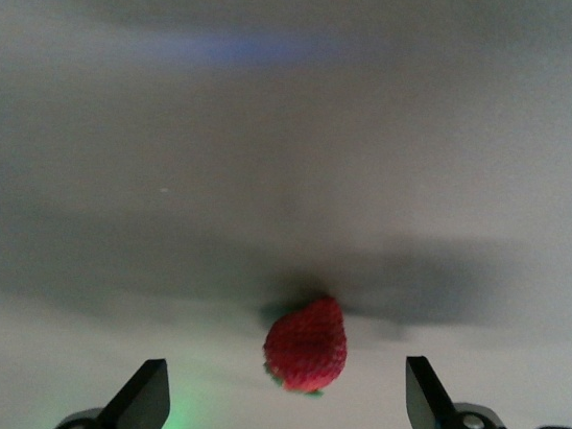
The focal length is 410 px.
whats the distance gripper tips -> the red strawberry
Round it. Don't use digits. Two centimetres.
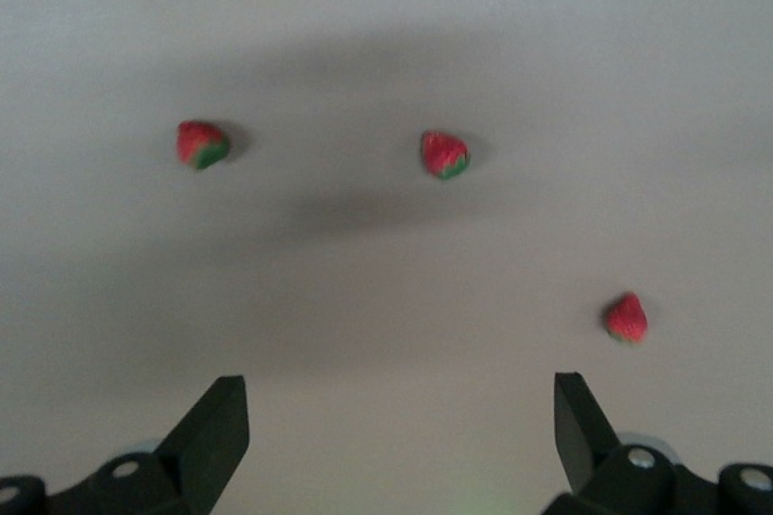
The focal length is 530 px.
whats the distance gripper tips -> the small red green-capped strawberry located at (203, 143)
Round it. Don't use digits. Twenty-seven centimetres.
